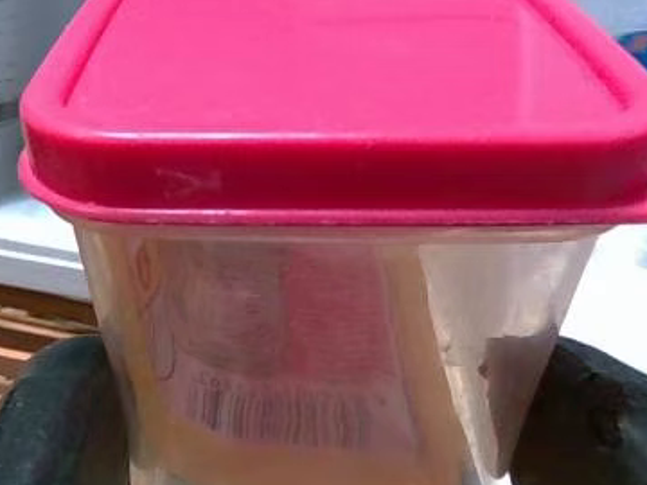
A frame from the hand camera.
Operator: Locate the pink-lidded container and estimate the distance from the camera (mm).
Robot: (342, 225), 65mm
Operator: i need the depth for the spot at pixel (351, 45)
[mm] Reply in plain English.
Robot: Seen from the camera, the spot at pixel (351, 45) lies at a depth of 88mm.
